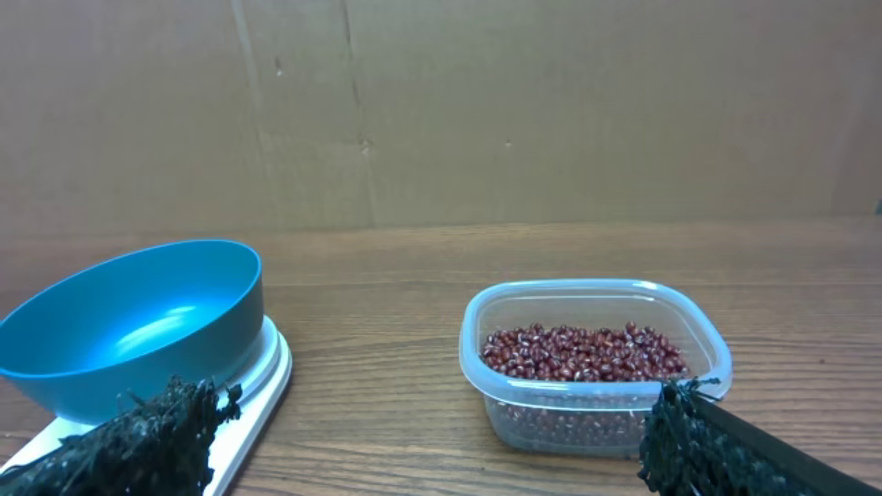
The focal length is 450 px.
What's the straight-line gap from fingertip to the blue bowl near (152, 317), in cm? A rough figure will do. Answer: ~38 cm
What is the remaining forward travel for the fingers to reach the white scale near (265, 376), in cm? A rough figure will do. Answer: ~19 cm
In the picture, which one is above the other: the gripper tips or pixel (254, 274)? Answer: pixel (254, 274)
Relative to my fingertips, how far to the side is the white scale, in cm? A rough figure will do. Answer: left: 13 cm
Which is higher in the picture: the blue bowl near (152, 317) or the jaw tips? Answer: the blue bowl near (152, 317)
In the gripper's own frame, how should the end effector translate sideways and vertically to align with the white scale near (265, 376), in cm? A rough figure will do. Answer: left: 13 cm, down: 16 cm
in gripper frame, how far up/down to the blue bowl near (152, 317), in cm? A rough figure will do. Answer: down: 14 cm
